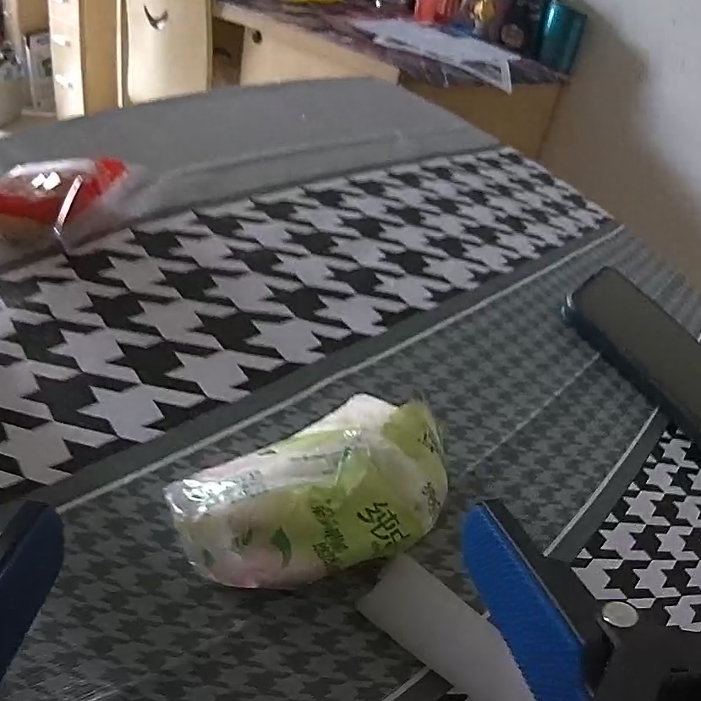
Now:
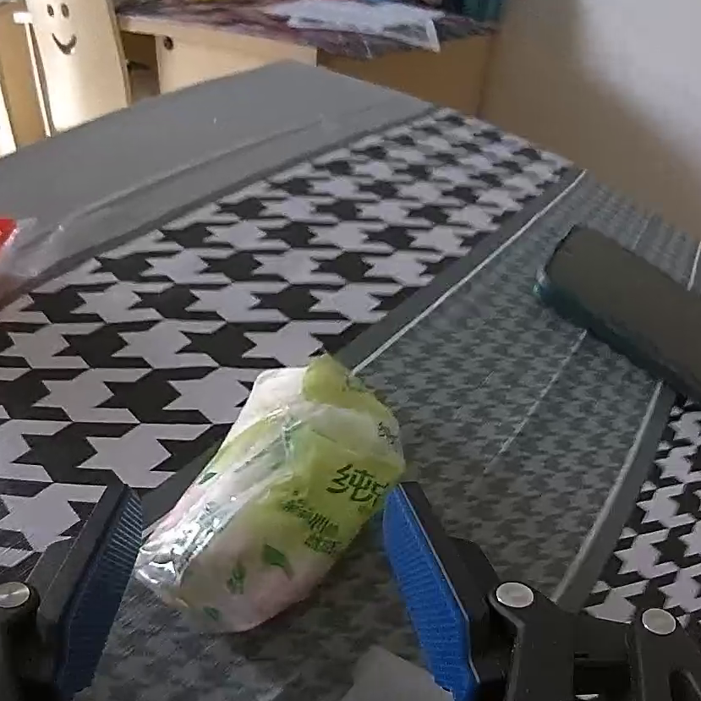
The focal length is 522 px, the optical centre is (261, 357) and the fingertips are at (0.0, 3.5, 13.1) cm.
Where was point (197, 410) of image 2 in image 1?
[274, 348]
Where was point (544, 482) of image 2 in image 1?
[546, 460]
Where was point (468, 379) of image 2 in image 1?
[496, 368]
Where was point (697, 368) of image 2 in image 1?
[693, 405]
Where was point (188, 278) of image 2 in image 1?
[274, 244]
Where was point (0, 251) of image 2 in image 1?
[111, 187]
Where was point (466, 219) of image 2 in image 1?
[513, 244]
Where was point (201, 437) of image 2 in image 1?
[276, 369]
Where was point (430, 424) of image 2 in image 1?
[462, 396]
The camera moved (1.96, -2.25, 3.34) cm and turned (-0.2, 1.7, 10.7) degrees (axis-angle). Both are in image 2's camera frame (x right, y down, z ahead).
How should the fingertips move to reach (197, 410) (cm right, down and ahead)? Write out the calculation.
Match in image 1: (274, 348)
Lens distortion: small
Corrected for the turn = (274, 348) rotated by (0.2, -1.7, -10.7) degrees = (257, 345)
Shift in y = 345 − 410 = -65 px
Pixels from centre = 345 − 357 = -12 px
Depth = (focal length × move down − pixels from centre × move ahead) / shift = (522 × (-2.25) − (-12) × 3.34) / (-65) = (-1174.5 − (-40.08)) / (-65) = -1134.42 / (-65) = 17.5 cm
Right of the camera = (x − centre x) × depth / focal length = (197 − 261) × 17.5 / 522 = -2.1 cm
Down from the camera = (y − centre y) × depth / focal length = (410 − 357) × 17.5 / 522 = 1.8 cm
Offset = (right, down, depth) − fingertips = (-2.1, 1.8, 17.5) − (0.0, 3.5, 13.1) = (-2.1, -1.7, 4.4) cm
Would the fingertips close on that exact spot? no
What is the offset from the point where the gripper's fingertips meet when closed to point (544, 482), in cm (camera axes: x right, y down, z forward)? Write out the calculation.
Match in image 1: (546, 460)
Lens distortion: too large to triangulate
Depth ≈ 15.3 cm
Right of the camera ≈ 9.5 cm
Down from the camera ≈ 4.2 cm
Offset = (right, down, depth) − fingertips = (9.5, 4.2, 15.3) − (0.0, 3.5, 13.1) = (9.5, 0.7, 2.2) cm
Would the fingertips close on that exact spot? no
